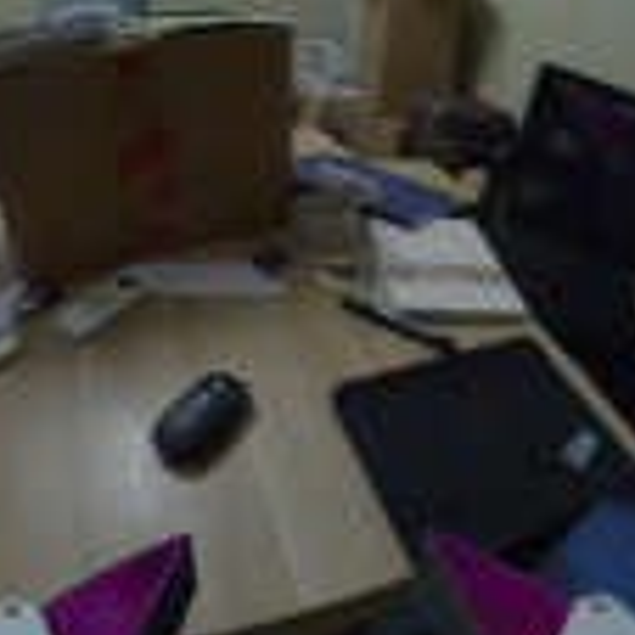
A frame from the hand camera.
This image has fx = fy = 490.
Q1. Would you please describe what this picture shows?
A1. A cluttered light wooden desk holds a dark computer mouse, a black mouse pad, a pale remote control, a pen, papers and a large cardboard box, with gripper fingers with purple pads at the bottom edge.

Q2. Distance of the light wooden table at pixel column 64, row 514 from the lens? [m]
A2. Roughly 0.341m.

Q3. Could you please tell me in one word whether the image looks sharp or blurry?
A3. Blurry

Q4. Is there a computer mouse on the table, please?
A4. Yes, there is a computer mouse on the table.

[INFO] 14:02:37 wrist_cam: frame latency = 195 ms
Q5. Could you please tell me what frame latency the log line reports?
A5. The log line reports a frame latency of 195 ms.

